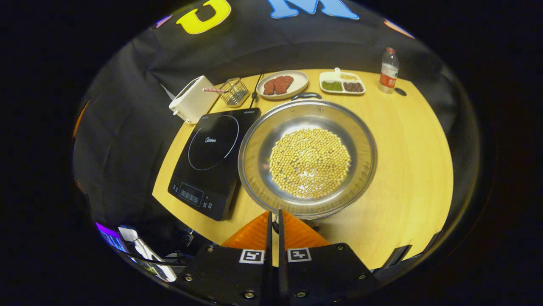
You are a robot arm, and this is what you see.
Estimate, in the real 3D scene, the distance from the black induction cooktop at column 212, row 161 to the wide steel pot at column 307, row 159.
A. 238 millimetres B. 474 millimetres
A

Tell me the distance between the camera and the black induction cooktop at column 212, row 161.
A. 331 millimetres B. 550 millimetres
A

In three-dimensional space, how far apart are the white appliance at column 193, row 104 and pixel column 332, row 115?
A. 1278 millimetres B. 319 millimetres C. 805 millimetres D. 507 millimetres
D

